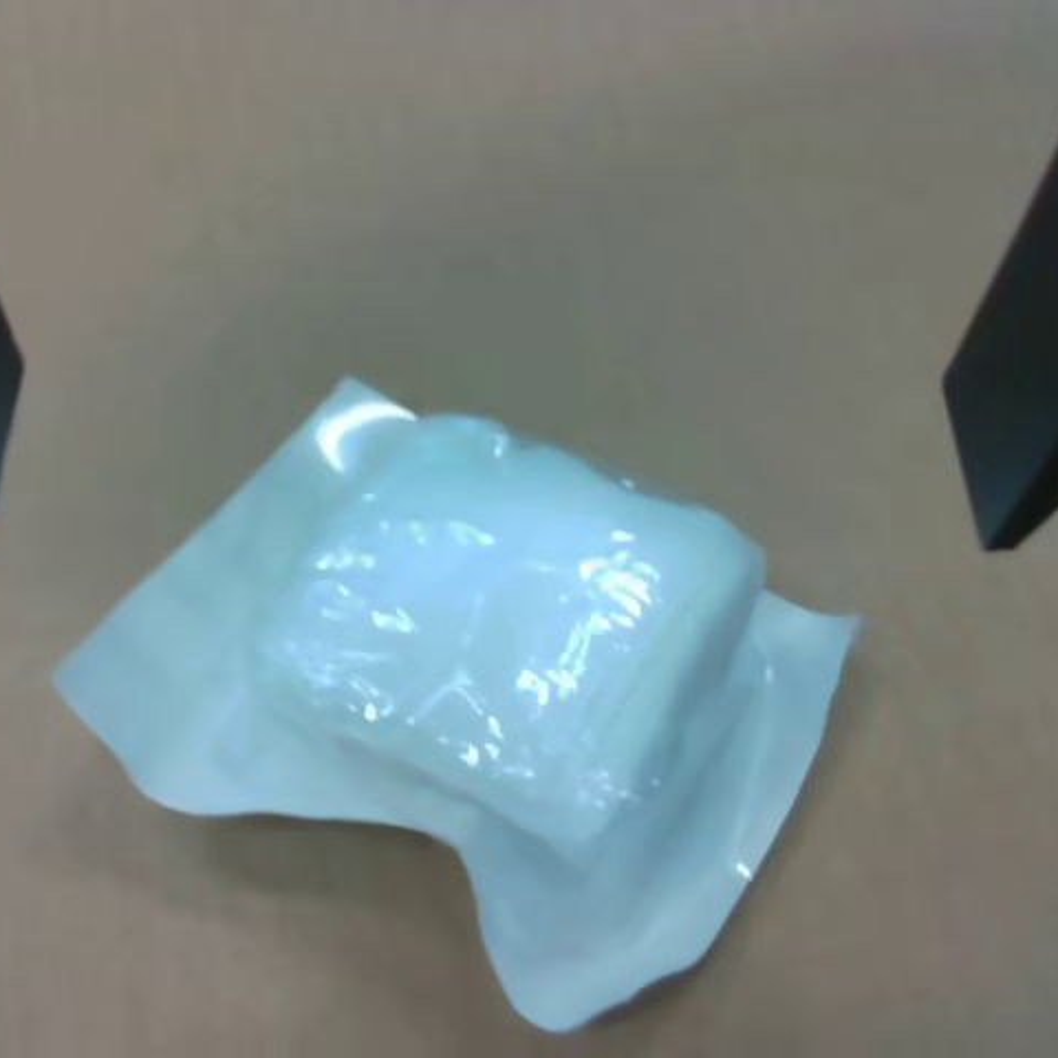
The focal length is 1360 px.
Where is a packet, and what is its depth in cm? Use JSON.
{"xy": [497, 686], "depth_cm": 15.2}
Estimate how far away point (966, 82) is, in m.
0.249
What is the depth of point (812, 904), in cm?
17.0
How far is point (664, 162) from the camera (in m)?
0.240
